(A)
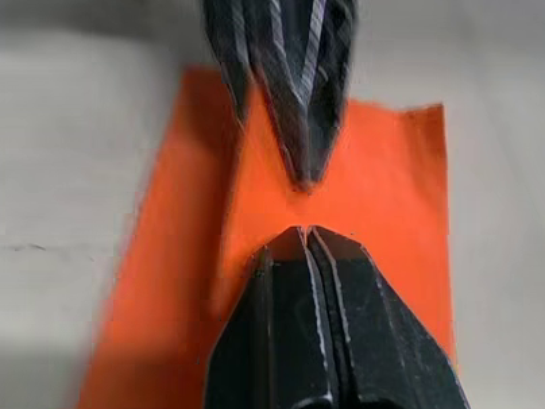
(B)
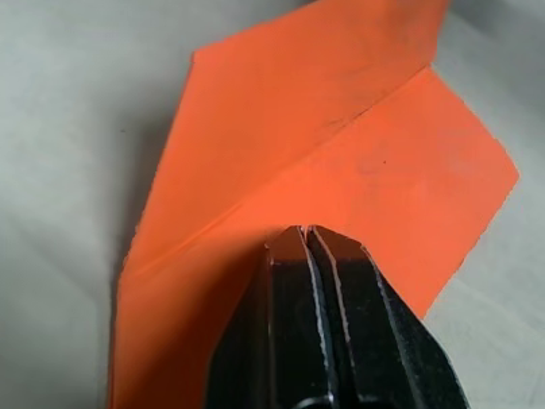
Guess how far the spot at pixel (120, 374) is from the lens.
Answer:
Around 0.081 metres
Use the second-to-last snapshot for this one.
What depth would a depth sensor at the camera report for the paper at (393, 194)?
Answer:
Around 0.120 metres
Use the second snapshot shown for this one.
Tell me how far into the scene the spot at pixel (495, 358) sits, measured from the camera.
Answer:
Around 0.109 metres
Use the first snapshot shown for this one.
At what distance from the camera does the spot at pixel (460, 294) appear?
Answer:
Around 0.117 metres
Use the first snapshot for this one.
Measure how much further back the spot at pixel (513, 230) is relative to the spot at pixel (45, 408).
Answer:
Around 0.036 metres
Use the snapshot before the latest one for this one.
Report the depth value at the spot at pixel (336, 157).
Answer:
Around 0.121 metres
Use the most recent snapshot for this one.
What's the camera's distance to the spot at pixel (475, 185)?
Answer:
Around 0.136 metres
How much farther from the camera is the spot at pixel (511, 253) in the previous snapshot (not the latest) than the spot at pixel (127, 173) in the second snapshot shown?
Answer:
0.024 metres
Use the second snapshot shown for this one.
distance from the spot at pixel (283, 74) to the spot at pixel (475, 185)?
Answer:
Around 0.058 metres
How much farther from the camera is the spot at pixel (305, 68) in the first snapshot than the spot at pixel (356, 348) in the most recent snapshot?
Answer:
0.056 metres
